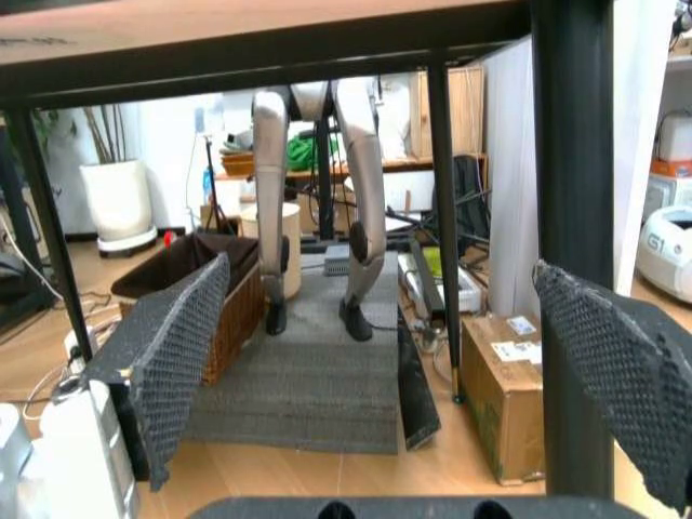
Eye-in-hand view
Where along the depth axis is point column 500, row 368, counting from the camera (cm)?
It's 83.7 centimeters away.
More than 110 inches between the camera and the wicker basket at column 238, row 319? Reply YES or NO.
NO
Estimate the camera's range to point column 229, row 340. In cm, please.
Close to 109.0 centimeters.
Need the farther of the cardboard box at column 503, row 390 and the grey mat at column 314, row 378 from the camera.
The grey mat is farther.
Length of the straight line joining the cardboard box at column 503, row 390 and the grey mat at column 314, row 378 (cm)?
It's about 51.0 centimeters.
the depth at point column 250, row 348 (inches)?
Around 46.2 inches.
